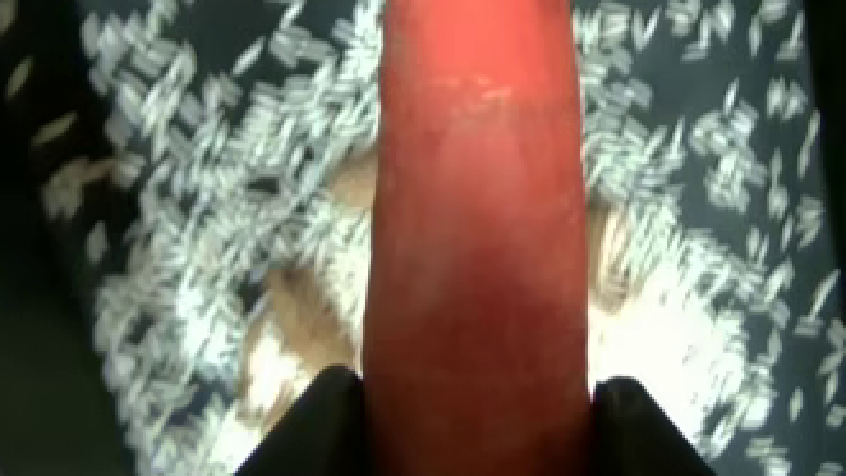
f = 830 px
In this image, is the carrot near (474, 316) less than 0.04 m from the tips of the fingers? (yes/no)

Yes

